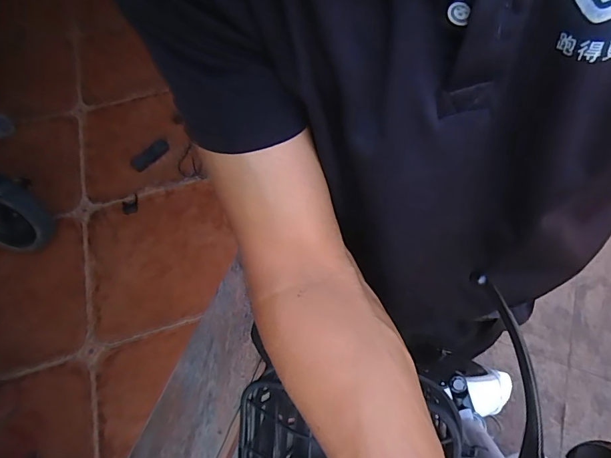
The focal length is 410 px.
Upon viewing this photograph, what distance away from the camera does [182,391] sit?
1031 mm

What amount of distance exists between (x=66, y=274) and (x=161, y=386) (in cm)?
47.2

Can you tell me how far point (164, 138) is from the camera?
54.83 inches

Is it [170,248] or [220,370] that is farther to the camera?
[170,248]

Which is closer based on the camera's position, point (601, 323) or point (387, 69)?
point (387, 69)

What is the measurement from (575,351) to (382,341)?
114.6 centimetres

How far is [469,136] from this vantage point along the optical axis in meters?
0.224

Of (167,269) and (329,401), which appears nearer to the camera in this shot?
(329,401)

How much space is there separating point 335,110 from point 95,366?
42.20 inches

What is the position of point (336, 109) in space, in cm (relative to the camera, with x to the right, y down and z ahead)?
(1.6, -6.2, 21.0)

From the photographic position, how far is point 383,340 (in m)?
0.256

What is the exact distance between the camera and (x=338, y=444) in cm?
23.8

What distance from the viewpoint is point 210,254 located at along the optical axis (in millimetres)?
1248

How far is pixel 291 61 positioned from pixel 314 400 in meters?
0.188

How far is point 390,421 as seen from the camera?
237 millimetres

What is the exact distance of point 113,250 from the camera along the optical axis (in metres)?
1.225

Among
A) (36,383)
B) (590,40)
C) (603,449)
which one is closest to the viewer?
(590,40)

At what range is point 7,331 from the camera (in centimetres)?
105.9

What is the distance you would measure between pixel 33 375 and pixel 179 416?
38.2 cm

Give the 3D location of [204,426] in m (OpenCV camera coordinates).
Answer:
(-0.247, 0.485, 1.005)

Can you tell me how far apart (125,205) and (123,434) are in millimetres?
651

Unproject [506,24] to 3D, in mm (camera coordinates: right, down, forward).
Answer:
(84, -85, 167)

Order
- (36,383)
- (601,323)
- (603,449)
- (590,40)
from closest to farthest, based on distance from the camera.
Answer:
(590,40), (603,449), (36,383), (601,323)
